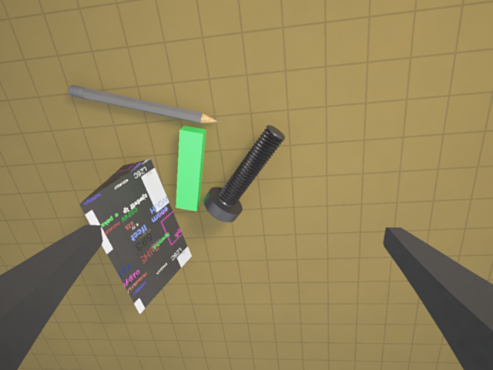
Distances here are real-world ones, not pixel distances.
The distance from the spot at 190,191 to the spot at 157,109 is 67mm.
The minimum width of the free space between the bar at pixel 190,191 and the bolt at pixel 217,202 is 6mm.
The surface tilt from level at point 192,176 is 0°.
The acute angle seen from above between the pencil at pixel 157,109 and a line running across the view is 11°.
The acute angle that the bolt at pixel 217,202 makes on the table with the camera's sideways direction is 57°.
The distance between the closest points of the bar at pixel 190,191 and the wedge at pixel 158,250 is 10mm.
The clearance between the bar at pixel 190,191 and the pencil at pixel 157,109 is 5mm.
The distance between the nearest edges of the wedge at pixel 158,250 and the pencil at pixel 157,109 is 39mm.
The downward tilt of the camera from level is 63°.
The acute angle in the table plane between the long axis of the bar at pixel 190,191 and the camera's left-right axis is 82°.
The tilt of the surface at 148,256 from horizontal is 68°.
